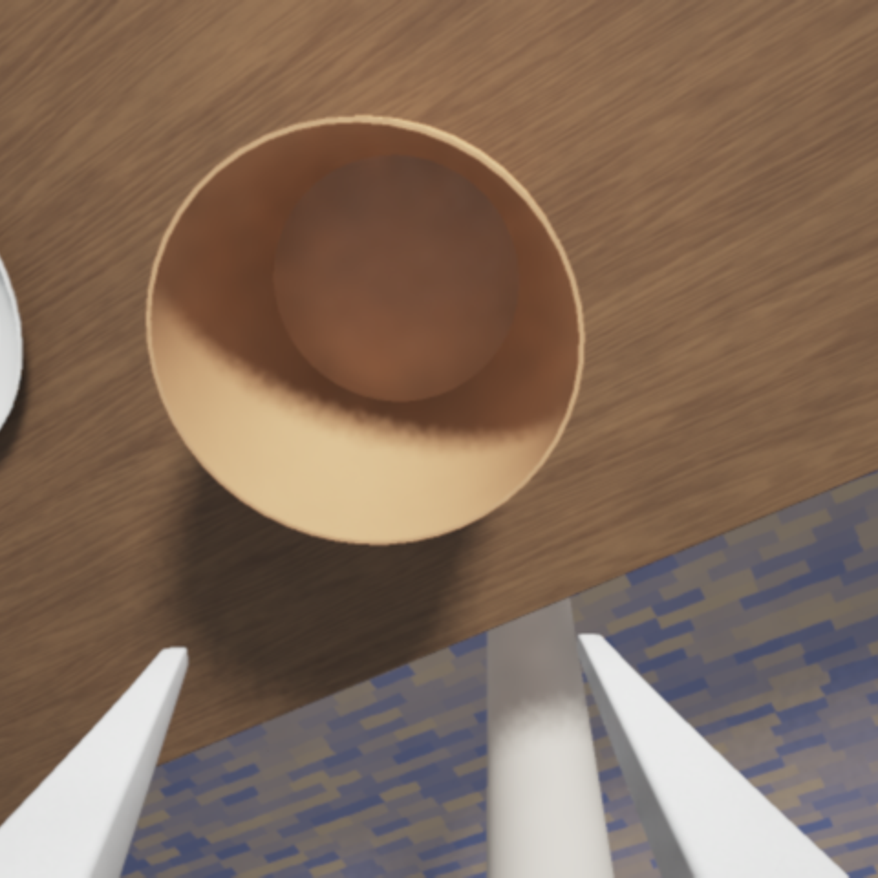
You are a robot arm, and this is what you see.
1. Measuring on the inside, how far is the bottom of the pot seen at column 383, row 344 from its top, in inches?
Around 3.9 inches
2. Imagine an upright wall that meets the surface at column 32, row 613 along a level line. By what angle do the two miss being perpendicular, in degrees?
Around 0 deg
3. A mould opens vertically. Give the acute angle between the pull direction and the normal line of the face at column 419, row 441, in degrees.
Around 78 deg
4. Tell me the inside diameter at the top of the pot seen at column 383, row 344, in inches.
Around 5.3 inches
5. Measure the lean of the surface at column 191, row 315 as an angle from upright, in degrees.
Around 5 deg
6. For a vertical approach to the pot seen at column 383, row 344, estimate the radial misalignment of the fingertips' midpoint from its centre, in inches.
Around 1.7 inches
